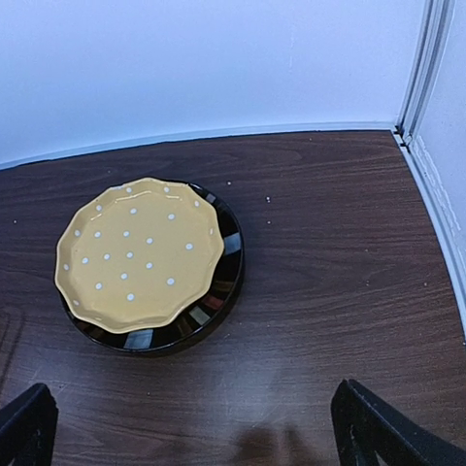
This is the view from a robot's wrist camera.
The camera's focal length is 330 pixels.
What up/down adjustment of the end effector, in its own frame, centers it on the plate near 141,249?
3.2 in down
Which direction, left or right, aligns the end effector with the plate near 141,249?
left
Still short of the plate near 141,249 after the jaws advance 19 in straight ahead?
no
